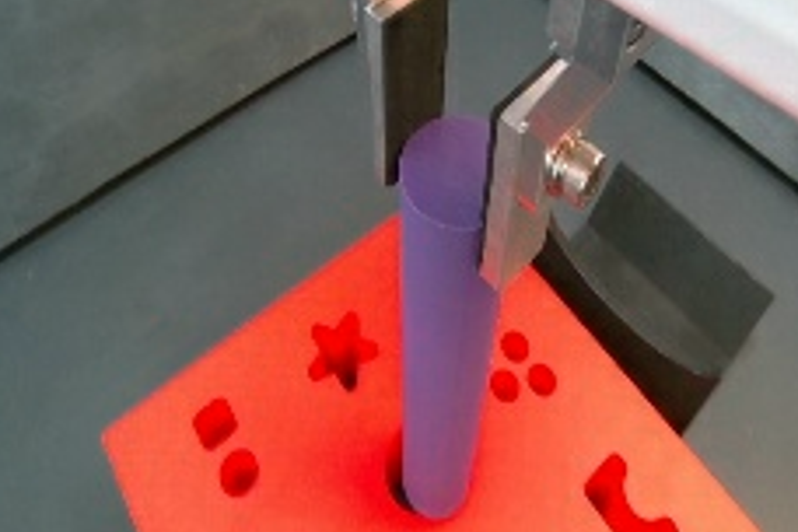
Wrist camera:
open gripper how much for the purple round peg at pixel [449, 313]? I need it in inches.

~1.0 inches.

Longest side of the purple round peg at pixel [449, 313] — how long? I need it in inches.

~5.6 inches.

